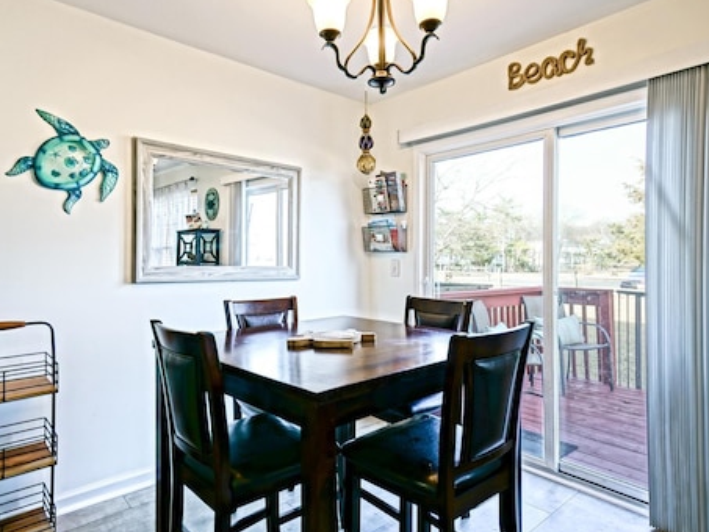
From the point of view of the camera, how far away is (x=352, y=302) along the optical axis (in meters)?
3.65

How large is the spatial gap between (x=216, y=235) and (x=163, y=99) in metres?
0.81

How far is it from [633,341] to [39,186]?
10.3 feet

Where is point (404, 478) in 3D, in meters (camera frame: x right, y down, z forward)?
(0.15, 0.64, 1.37)

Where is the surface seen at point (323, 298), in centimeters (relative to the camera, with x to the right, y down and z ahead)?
(-24, 24, 345)

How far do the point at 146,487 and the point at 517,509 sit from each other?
2.00 metres

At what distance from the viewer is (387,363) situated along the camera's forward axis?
4.97ft

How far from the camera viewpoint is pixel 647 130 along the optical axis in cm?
221

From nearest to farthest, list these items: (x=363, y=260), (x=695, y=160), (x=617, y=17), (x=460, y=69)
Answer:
(x=695, y=160), (x=617, y=17), (x=460, y=69), (x=363, y=260)

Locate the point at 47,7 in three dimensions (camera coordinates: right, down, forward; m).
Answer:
(-1.48, -1.25, 2.30)

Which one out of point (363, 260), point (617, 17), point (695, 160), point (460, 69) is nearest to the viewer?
point (695, 160)

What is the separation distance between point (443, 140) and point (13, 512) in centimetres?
320

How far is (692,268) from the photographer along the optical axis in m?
2.03

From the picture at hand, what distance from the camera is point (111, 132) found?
2477mm

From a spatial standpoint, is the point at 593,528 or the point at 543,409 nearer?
the point at 593,528

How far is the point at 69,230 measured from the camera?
92.3 inches

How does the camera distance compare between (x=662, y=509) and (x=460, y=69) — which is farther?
(x=460, y=69)

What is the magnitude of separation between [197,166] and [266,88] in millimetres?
762

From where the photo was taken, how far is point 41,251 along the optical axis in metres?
2.26

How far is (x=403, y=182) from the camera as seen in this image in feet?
11.3

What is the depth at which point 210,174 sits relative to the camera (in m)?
2.84

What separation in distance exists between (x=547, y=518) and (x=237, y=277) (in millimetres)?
2171

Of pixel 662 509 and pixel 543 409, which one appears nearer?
pixel 662 509
